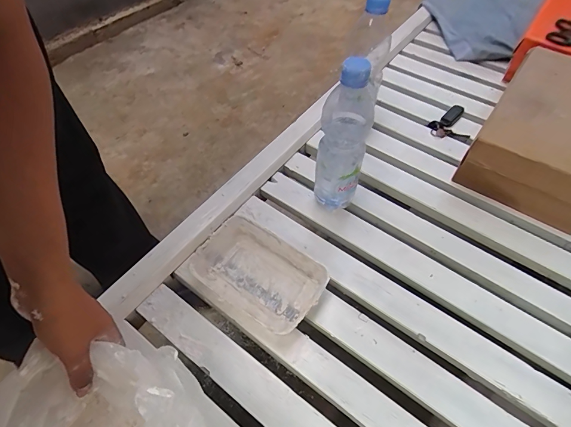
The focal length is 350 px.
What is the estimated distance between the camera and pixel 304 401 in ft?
1.36

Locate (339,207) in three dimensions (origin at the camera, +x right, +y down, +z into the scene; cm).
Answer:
(8.9, -1.0, 57.7)

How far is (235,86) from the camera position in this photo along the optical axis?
143.3 cm

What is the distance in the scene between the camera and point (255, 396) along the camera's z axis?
1.354ft

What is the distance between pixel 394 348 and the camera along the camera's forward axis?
450 mm

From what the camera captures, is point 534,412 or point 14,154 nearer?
point 14,154

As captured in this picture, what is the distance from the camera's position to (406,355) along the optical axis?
444mm

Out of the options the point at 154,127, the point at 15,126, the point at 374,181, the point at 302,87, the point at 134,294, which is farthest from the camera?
the point at 302,87

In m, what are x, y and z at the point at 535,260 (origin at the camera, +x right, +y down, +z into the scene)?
(0.378, 0.071, 0.529)

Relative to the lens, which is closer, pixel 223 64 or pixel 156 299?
pixel 156 299

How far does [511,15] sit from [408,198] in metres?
0.59

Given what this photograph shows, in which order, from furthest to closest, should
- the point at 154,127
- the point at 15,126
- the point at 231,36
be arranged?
the point at 231,36 → the point at 154,127 → the point at 15,126

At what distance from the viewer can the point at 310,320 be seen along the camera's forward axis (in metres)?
0.47

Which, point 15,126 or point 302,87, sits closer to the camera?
point 15,126

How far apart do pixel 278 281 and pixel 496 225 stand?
14.27 inches

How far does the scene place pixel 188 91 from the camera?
1.39 meters

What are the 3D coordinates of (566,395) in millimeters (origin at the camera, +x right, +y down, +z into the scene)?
(339, 220, 422)

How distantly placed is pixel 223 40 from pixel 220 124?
0.62 m

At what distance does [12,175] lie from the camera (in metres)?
0.30

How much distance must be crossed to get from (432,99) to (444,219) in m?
0.33

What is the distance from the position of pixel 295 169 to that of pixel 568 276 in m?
0.45

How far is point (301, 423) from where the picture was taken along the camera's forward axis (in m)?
0.40

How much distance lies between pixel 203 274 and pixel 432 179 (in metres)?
0.42
